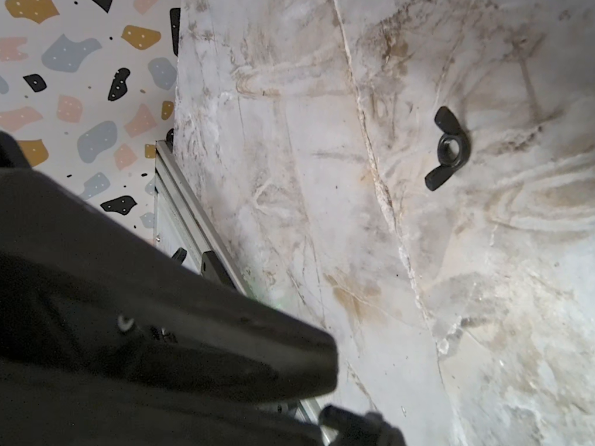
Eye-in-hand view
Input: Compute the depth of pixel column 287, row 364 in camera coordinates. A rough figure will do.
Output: 8 cm
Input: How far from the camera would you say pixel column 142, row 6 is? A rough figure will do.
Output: 50 cm
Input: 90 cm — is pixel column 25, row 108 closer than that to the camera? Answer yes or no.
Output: yes
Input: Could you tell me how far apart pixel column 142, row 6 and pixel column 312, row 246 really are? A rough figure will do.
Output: 38 cm
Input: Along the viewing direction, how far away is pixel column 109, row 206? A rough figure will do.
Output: 63 cm
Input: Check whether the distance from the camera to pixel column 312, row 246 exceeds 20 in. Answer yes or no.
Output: no
